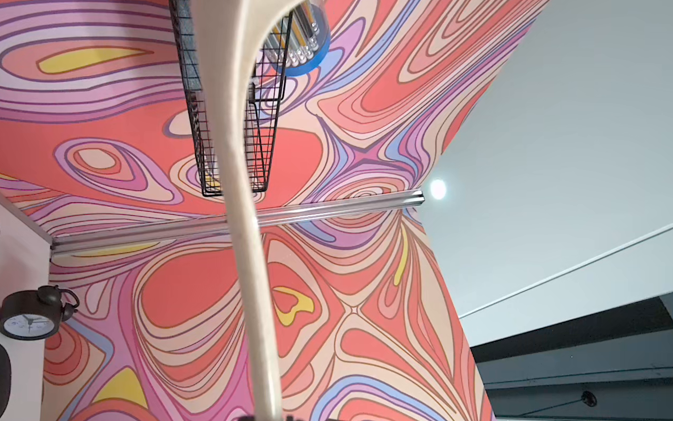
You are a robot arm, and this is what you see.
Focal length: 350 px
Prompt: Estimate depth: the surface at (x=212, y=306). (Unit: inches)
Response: 31.1 inches.

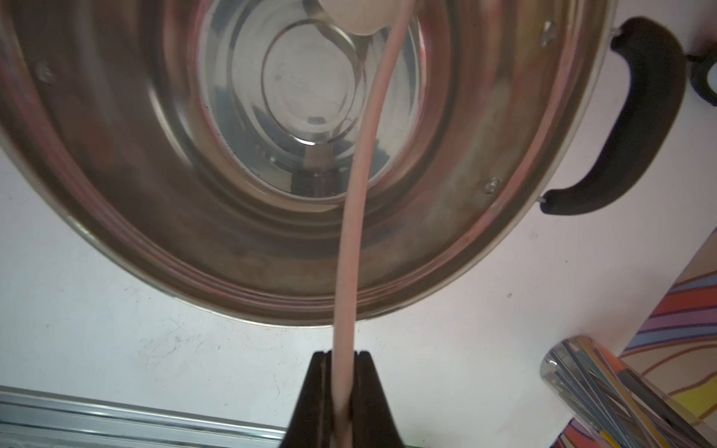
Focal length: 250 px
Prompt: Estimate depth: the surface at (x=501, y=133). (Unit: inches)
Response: 5.7 inches.

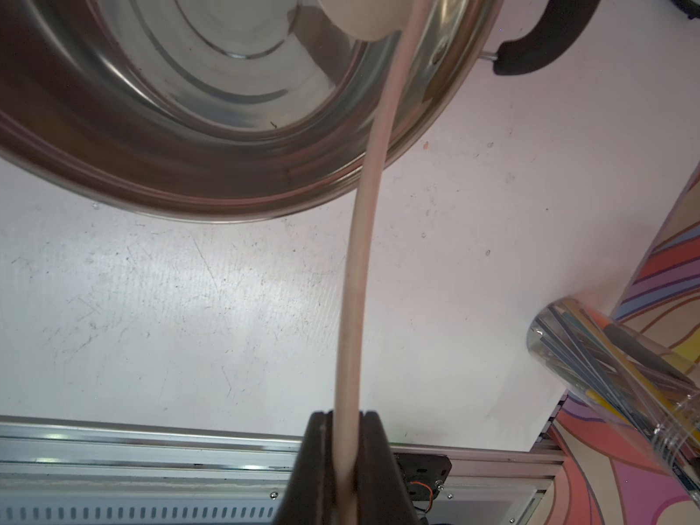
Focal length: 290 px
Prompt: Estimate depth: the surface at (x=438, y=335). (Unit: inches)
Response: 13.1 inches.

